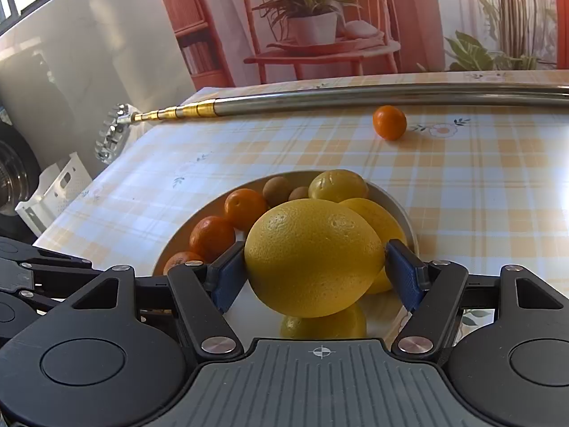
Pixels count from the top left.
Measured from the camera, the closer of the lemon @ [384, 218] and the yellow fruit @ [314, 257] is the yellow fruit.
The small orange @ [389, 119] measures 39 millimetres across.
The estimated width of the yellow fruit @ [314, 257] is 49 millimetres.
